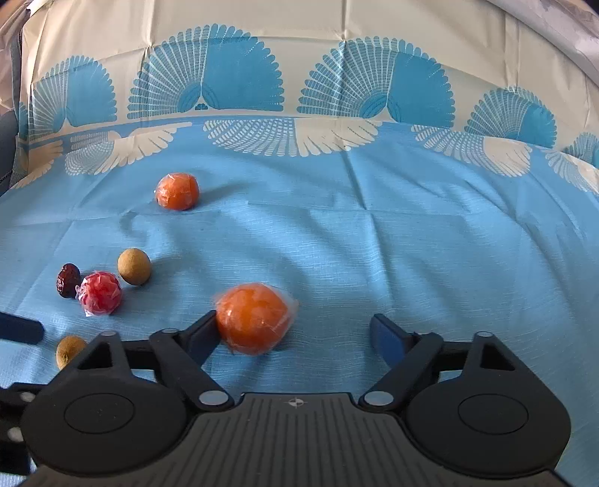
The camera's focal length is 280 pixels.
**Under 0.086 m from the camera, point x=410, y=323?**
no

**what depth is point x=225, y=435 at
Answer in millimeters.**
45 mm, roughly.

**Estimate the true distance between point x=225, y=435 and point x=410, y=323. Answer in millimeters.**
It's about 140 mm.

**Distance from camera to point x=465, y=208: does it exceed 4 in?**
yes

